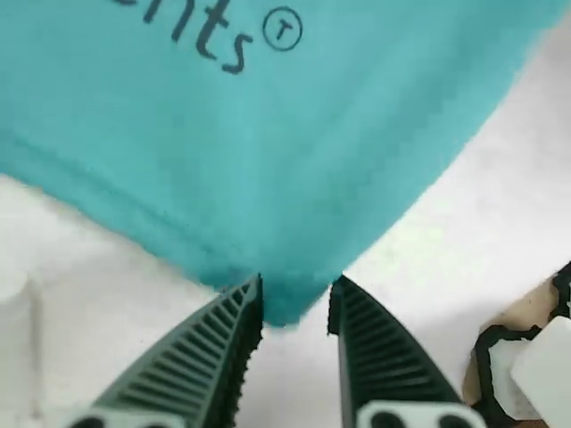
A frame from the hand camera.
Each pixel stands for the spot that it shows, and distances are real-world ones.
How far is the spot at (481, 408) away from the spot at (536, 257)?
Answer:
10.5 centimetres
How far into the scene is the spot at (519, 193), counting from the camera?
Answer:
17.6 centimetres
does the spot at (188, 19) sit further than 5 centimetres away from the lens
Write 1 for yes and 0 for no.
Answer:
1
